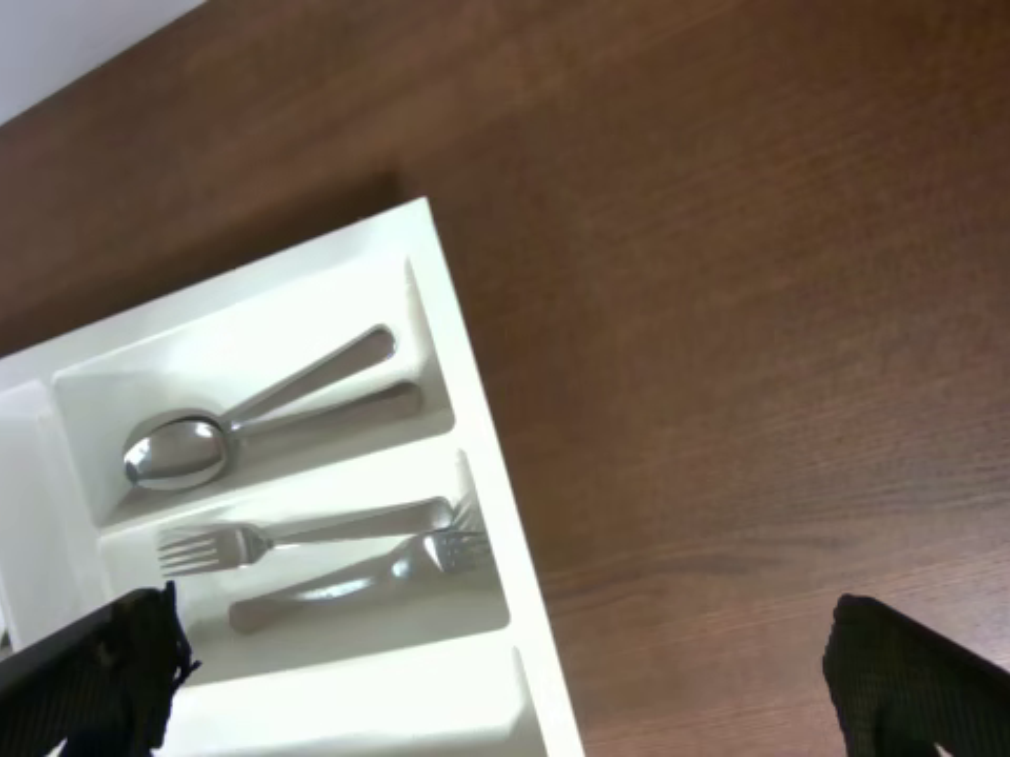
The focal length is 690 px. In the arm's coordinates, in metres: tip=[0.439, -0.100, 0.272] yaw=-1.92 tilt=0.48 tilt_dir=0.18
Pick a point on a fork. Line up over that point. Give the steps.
Fork: pixel (226, 547)
Spot straight below the gripper: (634, 430)
Offset right in the picture ≈ -0.248 m
Offset up in the picture ≈ -0.081 m
Picture right, in the arm's axes = (cos(yaw), sin(yaw)) = (cos(-1.92), sin(-1.92)) = (-0.342, -0.940)
Picture up, in the arm's axes = (-sin(yaw), cos(yaw)) = (0.940, -0.342)
Move = offset right × picture right + offset up × picture up = -0.248 × (-0.342, -0.940) + (-0.081) × (0.940, -0.342) = (0.009, 0.261) m
Goal = tip + move = (0.439, -0.100) + (0.009, 0.261) = (0.448, 0.161) m
Distance to move = √(0.009² + 0.261²) = 0.261 m
Lined up before the move (within 0.02 m)? 0.261 ≥ 0.02, so no
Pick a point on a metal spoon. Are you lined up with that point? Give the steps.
Metal spoon: pixel (175, 455)
Spot straight below the gripper: (634, 430)
Offset right in the picture ≈ -0.273 m
Offset up in the picture ≈ -0.022 m
Picture right, in the arm's axes = (cos(yaw), sin(yaw)) = (cos(-1.92), sin(-1.92)) = (-0.342, -0.940)
Picture up, in the arm's axes = (-sin(yaw), cos(yaw)) = (0.940, -0.342)
Move = offset right × picture right + offset up × picture up = -0.273 × (-0.342, -0.940) + (-0.022) × (0.940, -0.342) = (0.073, 0.264) m
Goal = tip + move = (0.439, -0.100) + (0.073, 0.264) = (0.512, 0.164) m
Distance to move = √(0.073² + 0.264²) = 0.274 m
Lined up (within 0.02 m)? 0.274 ≥ 0.02, so no
